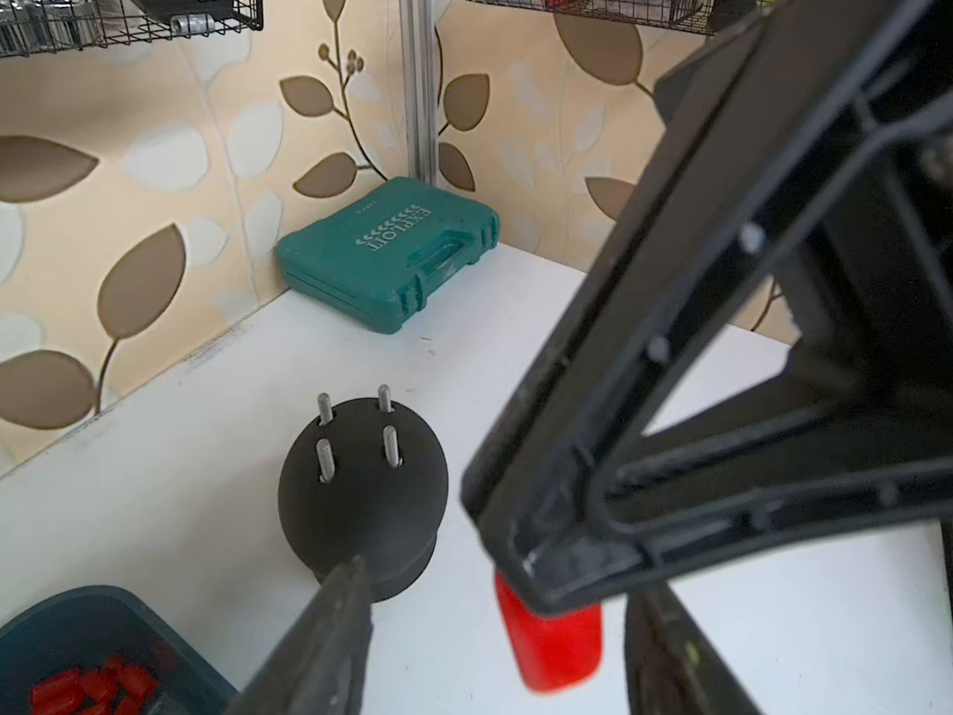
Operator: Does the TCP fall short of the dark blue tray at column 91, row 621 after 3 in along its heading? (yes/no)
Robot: Yes
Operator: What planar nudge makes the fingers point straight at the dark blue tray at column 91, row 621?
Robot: Just 9.9 in to the left and 8.8 in down.
